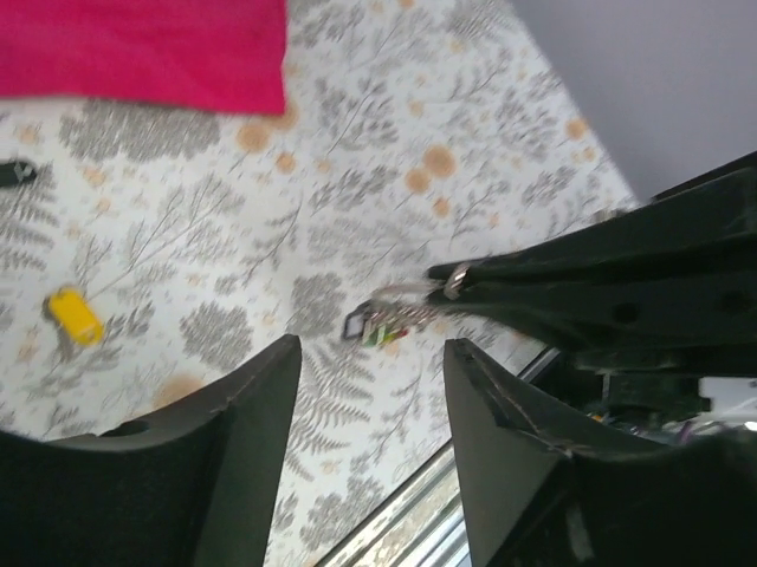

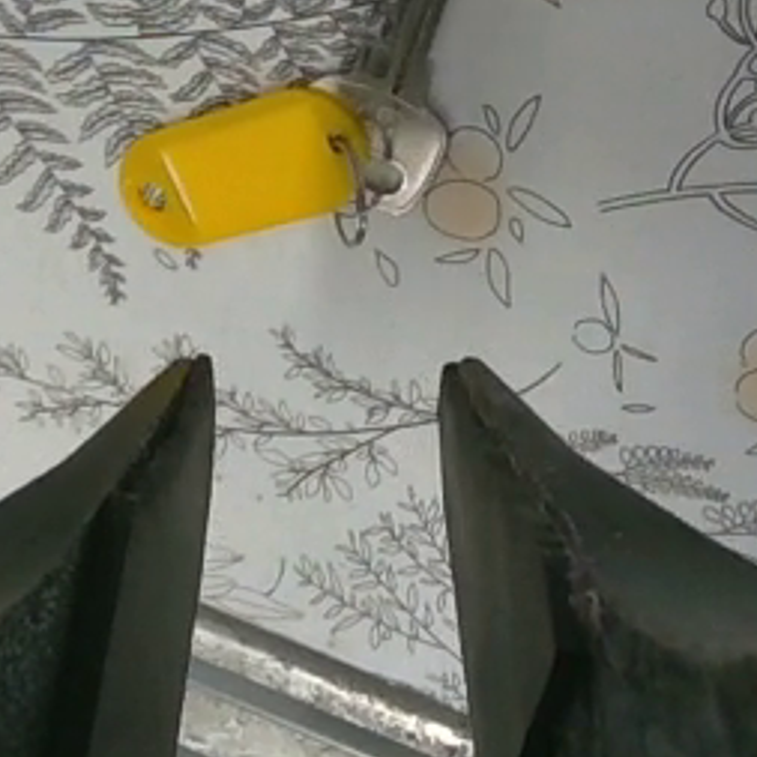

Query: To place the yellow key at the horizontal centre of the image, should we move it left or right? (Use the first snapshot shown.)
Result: Right.
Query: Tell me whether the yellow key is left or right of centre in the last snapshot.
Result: Left.
